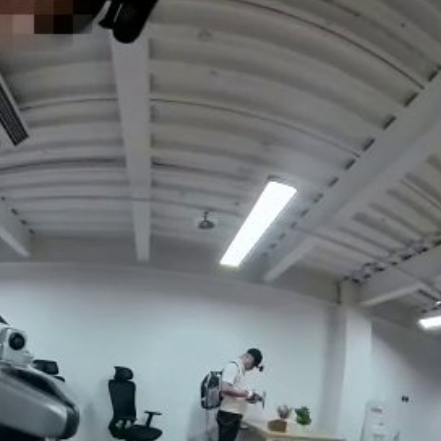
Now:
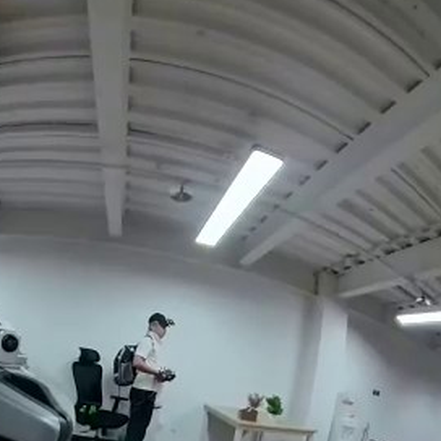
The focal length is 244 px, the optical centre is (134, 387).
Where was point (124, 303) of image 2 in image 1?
[153, 323]
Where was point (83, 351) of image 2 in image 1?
[117, 369]
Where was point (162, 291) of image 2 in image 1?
[190, 310]
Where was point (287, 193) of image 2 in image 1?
[303, 211]
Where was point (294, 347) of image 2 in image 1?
[320, 358]
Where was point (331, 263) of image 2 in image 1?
[352, 272]
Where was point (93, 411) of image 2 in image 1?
[128, 425]
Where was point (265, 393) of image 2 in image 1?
[293, 404]
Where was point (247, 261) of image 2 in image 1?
[270, 277]
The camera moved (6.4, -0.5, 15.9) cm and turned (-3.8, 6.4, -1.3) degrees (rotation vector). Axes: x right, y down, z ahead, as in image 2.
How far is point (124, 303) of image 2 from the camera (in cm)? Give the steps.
In image 1: (153, 323)
Lens distortion: small
Corrected for the turn = (153, 323) rotated by (3.8, -6.4, 1.3) degrees = (127, 306)
Shift in x = 127 - 124 = 3 px, too small to triangulate
Depth by eye ~ 294.2 cm
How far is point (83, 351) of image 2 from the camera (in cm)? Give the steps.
In image 1: (117, 369)
Lens distortion: small
Corrected for the turn = (117, 369) rotated by (3.8, -6.4, 1.3) degrees = (90, 352)
Shift in x = 90 - 83 = 7 px, too small to triangulate
Depth by eye ~ 273.3 cm
